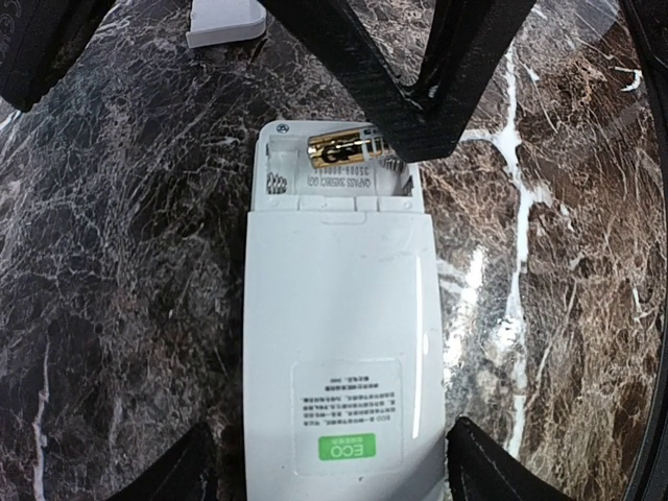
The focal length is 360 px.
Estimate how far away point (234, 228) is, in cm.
11.6
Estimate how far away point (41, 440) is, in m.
0.088
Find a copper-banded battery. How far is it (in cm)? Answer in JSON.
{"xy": [349, 146], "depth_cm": 10.2}
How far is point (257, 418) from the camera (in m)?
0.083
